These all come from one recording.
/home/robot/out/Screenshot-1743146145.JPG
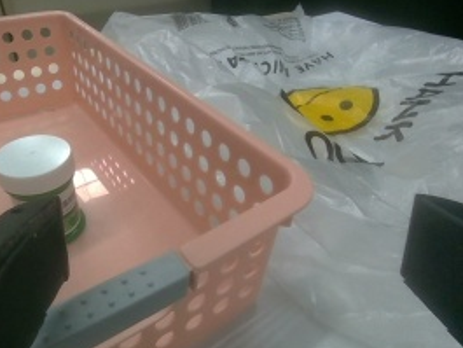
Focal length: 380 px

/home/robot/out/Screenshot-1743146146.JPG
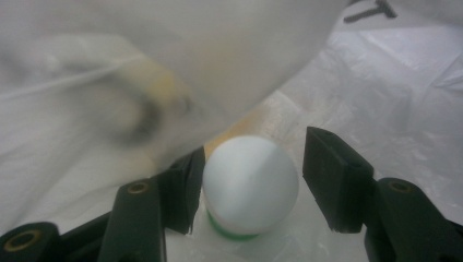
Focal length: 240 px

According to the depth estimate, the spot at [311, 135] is 93 mm from the camera.
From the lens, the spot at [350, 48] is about 233 mm away.
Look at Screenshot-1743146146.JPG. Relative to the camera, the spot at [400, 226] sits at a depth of 53 mm.
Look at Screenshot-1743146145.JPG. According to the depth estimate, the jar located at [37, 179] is 182 mm from the camera.
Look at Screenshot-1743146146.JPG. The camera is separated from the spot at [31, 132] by 141 mm.
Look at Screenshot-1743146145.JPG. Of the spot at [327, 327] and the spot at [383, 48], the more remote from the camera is the spot at [383, 48].
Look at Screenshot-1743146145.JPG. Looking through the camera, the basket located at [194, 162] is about 212 mm away.
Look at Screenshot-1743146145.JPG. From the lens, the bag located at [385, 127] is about 358 mm away.
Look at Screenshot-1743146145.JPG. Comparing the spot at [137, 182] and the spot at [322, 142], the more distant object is the spot at [322, 142].
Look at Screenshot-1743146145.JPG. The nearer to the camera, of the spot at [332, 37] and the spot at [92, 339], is the spot at [92, 339].
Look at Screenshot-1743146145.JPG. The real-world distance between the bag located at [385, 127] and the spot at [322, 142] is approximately 75 mm.
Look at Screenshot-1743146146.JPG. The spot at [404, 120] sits 192 mm from the camera.
